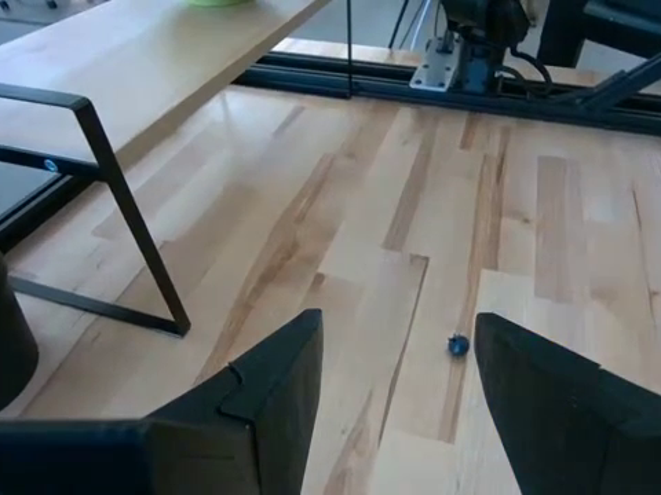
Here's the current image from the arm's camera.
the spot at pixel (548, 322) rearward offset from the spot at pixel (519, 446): 24.3 cm
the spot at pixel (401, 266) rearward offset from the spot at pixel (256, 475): 31.2 cm
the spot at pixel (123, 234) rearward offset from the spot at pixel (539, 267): 5.5 cm
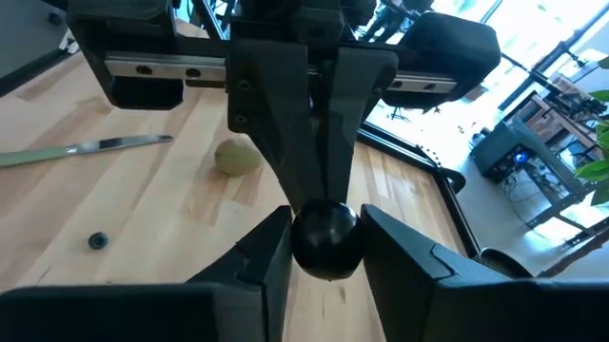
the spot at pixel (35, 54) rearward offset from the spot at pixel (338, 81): 29.5 cm
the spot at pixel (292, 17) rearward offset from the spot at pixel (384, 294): 4.8 cm
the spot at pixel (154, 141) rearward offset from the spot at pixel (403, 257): 34.0 cm
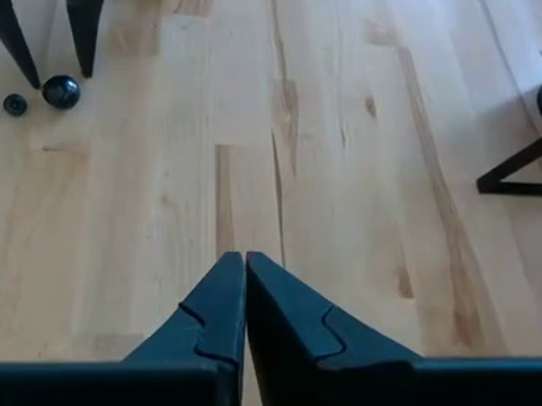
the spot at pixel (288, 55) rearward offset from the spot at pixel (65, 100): 7.9 cm
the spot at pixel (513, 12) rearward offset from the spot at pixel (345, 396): 40.6 cm
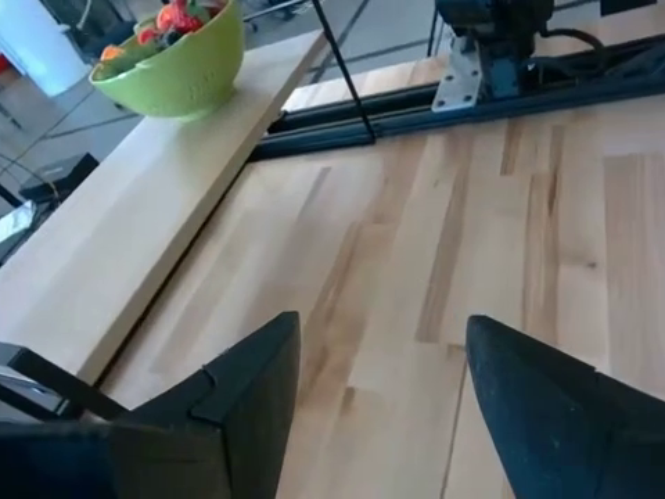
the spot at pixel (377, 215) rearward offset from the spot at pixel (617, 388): 39.1 cm
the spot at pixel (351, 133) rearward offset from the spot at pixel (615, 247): 23.7 cm
